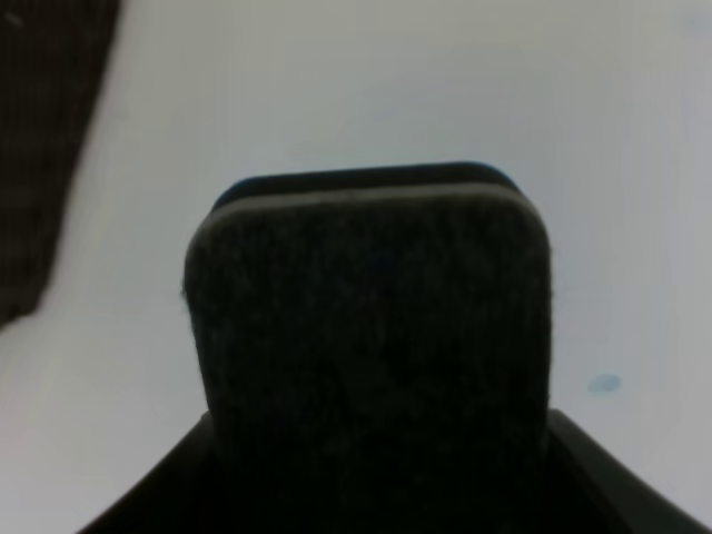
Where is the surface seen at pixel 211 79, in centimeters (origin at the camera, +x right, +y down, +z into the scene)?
(-6.5, -8.3, 29.3)

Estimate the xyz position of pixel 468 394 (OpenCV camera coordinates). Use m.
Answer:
(0.016, 0.018, 0.101)

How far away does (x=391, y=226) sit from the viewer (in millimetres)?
93

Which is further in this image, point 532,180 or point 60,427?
point 60,427

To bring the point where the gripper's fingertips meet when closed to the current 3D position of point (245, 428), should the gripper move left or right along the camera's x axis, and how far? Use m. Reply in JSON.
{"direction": "left", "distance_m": 0.021}

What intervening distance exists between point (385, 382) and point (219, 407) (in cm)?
2.5

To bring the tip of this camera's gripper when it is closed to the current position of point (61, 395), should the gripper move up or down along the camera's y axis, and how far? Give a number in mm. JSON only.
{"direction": "down", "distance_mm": 30}

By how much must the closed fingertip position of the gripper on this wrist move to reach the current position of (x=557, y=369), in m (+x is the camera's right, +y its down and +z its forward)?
(0.073, 0.008, 0.139)

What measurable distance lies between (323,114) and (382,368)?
19.9 cm

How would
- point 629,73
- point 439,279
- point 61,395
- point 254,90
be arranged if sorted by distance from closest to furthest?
point 439,279
point 629,73
point 254,90
point 61,395

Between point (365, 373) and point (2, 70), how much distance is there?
224mm

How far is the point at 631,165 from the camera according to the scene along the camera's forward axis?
249mm

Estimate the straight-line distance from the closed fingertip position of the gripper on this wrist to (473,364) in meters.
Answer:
0.032

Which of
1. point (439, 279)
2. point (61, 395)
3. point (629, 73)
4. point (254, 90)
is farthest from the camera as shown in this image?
point (61, 395)

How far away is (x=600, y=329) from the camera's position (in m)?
0.258

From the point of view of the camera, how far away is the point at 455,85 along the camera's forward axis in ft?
0.865

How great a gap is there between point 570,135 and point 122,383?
0.228 metres

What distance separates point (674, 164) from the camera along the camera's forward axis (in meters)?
0.245

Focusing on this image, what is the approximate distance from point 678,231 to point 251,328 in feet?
0.658

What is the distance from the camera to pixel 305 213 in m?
0.092

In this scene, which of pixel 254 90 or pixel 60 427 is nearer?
pixel 254 90

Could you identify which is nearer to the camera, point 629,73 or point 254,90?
point 629,73

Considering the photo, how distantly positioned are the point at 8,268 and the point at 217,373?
235 millimetres

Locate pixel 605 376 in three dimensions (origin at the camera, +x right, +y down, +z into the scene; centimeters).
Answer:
(9.3, 4.0, 25.9)

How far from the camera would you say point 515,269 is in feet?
0.314

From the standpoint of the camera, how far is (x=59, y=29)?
27.0cm

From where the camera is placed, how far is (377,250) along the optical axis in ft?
0.307
